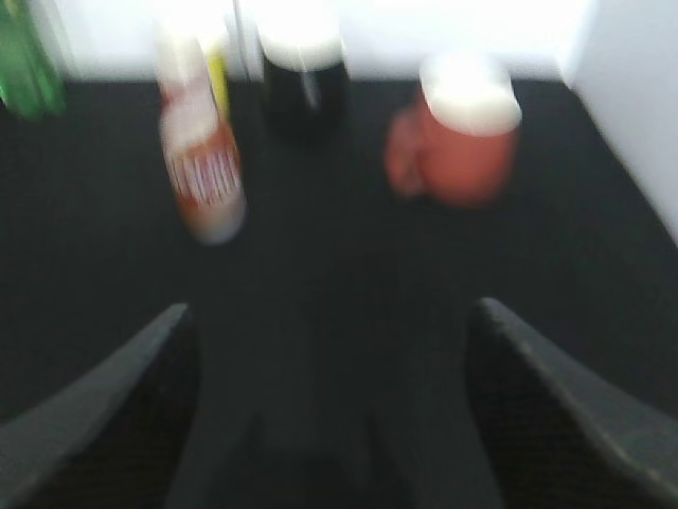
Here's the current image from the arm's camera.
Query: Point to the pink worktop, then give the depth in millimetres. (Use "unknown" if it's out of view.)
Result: unknown
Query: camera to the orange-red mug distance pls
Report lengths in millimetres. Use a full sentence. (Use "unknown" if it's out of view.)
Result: From the viewpoint of this photo, the orange-red mug is 376 mm away.
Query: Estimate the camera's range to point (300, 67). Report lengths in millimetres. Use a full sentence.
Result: Looking through the camera, point (300, 67) is about 460 mm away.
